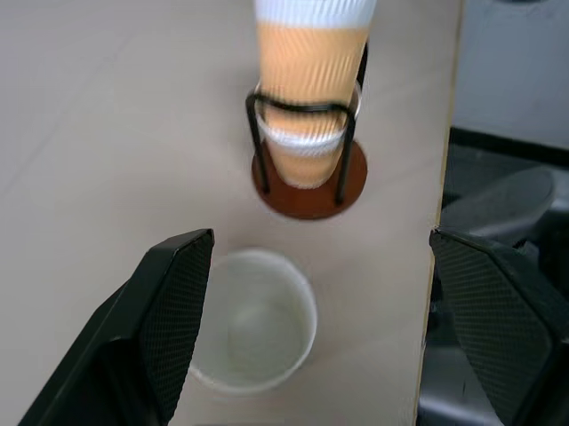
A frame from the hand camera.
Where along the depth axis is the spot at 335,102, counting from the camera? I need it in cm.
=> It's roughly 20 centimeters from the lens.
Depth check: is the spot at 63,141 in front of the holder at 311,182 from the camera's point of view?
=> No.
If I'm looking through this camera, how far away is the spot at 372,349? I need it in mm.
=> The camera is 256 millimeters from the spot at 372,349.
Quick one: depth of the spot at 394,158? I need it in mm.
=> About 328 millimeters from the camera.
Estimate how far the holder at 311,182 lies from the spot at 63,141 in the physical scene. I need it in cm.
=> 27 centimeters or so.
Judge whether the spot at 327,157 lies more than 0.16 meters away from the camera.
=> Yes.
